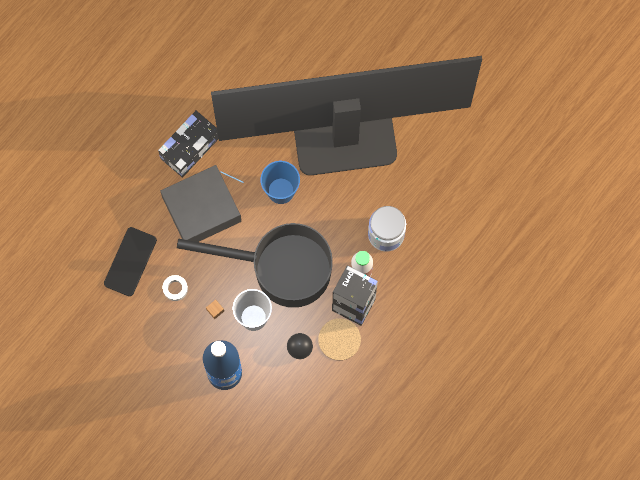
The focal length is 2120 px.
please estimate depth for the box at pixel [354, 295]
(in cm) No need to be exact.
Answer: ~443 cm.
Is the phone at pixel [130, 261] more than 300 cm from where the picture was taken? Yes or no?
Answer: Yes.
distance camera the cup at pixel [280, 181]
(in cm) No need to be exact.
Answer: ~470 cm.
What is the depth value of the coaster at pixel [339, 339]? (in cm) No need to be exact.
Answer: ~462 cm.
What's the camera depth reading for the point at [447, 282]? (in cm) No need to be exact.
Answer: ~465 cm.
